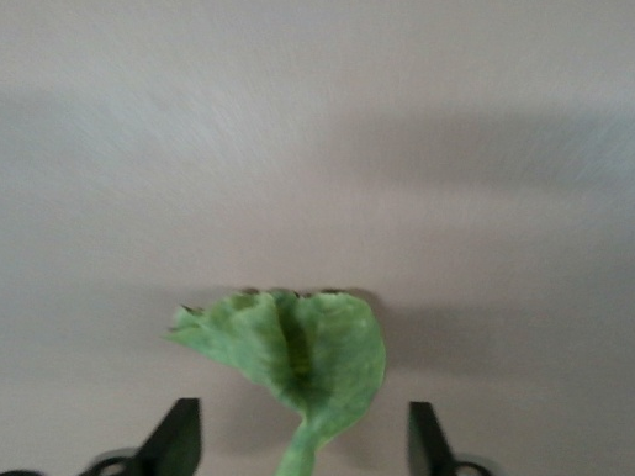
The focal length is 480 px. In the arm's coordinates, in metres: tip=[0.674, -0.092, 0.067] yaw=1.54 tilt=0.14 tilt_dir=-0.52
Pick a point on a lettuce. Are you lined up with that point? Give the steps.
Lettuce: at (294, 360)
Where the gripper would land: (316, 379)
Gap right in the picture: about -0.010 m
Gap up in the picture: about 0.008 m
Picture right, in the arm's axes = (cos(yaw), sin(yaw)) = (cos(1.54), sin(1.54)) = (0.031, 1.000)
Picture up, in the arm's axes = (-sin(yaw), cos(yaw)) = (-1.000, 0.031)
Move = gap right * picture right + gap up * picture up = -0.010 * (0.031, 1.000) + 0.008 * (-1.000, 0.031) = (-0.008, -0.010) m
Target = tip + move = (0.674, -0.092) + (-0.008, -0.010) = (0.666, -0.102) m
Distance to move = sqrt((-0.008)^2 + (-0.010)^2) = 0.013 m
Lined up (within 0.02 m)? 0.013 < 0.02, so yes
